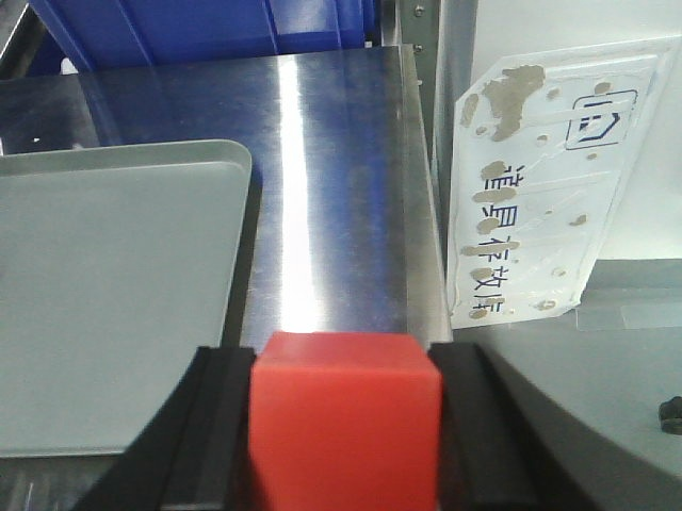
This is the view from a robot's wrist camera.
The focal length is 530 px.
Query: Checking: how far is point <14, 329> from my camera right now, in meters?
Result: 0.341 m
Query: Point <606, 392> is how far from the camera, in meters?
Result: 1.065 m
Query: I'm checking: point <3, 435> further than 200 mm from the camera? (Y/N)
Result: Y
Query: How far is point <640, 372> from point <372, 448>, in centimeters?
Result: 118.4 cm
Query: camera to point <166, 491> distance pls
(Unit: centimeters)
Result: 7.3 cm
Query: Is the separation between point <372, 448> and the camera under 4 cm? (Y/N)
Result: N
